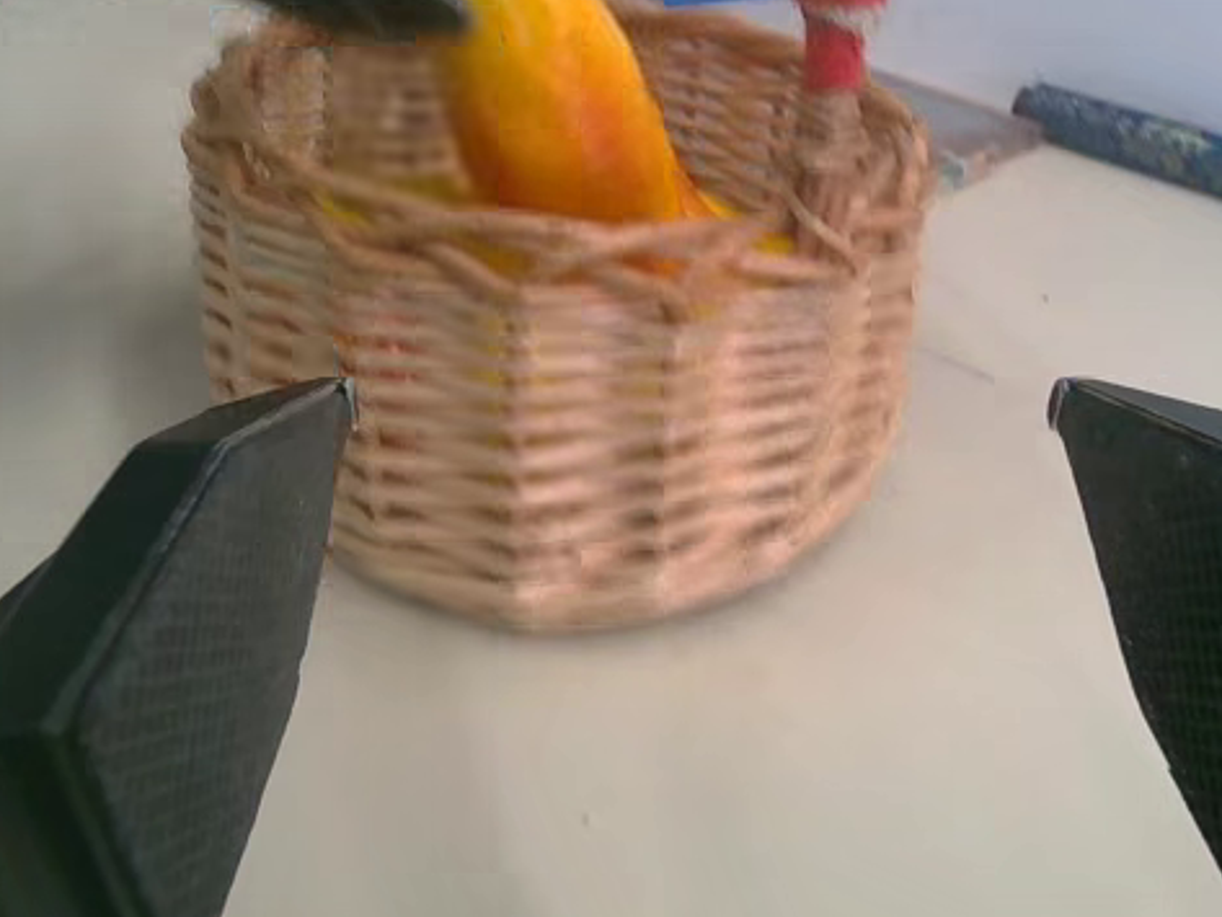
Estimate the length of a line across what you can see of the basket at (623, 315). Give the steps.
Real size ≈ 16.9 cm
Edge pixels: (205, 337), (914, 300)
Size in the image = √((914 - 205)² + (337 - 300)²) = 710 px
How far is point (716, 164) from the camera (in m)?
0.369
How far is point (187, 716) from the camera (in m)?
0.066
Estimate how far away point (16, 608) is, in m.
0.061
